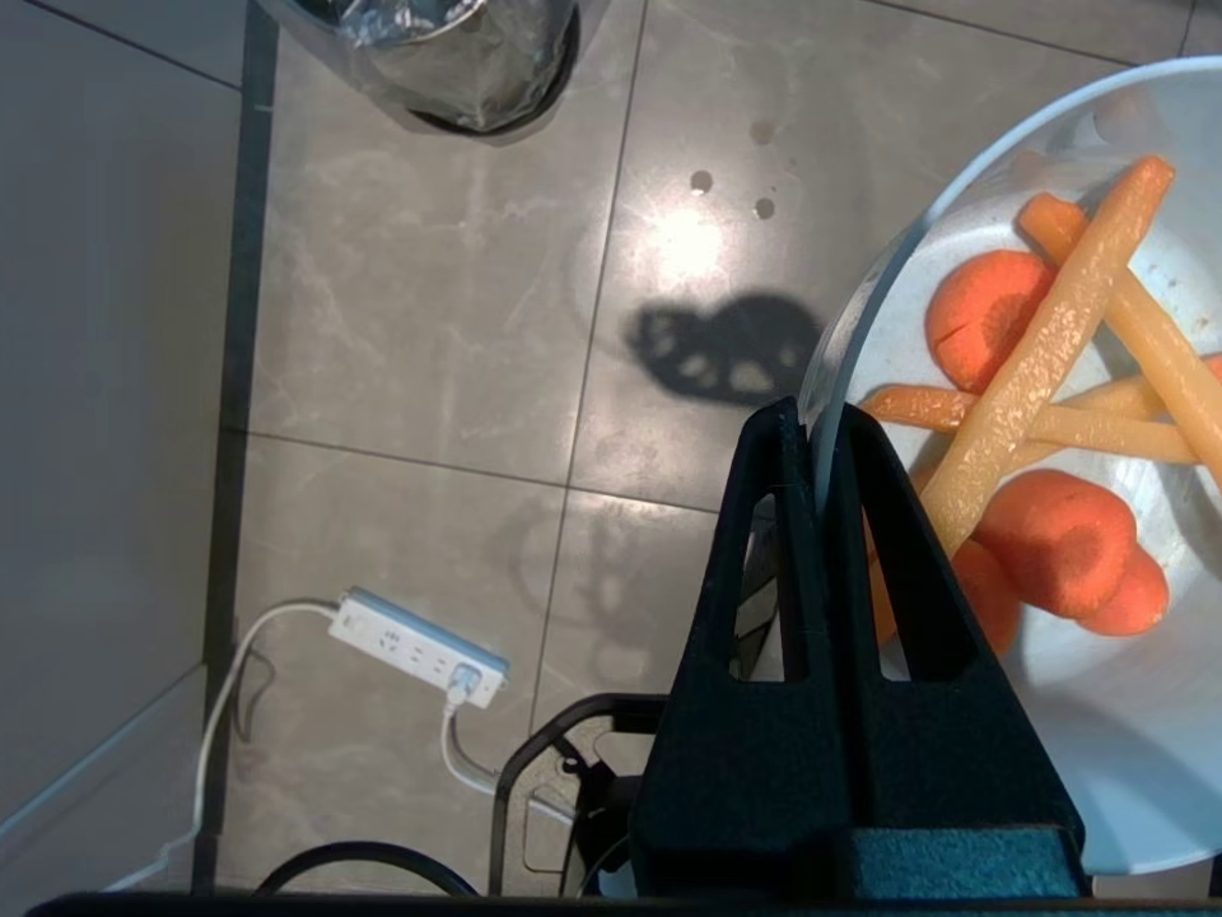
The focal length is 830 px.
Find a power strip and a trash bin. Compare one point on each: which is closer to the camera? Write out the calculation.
Power strip: at (378, 628), depth ≈ 97.3 cm
Trash bin: at (458, 59), depth ≈ 64.6 cm
Depths: 64.6 < 97.3
Answer: trash bin
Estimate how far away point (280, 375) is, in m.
0.931
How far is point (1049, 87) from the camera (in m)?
0.918
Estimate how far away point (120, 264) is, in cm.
65.0
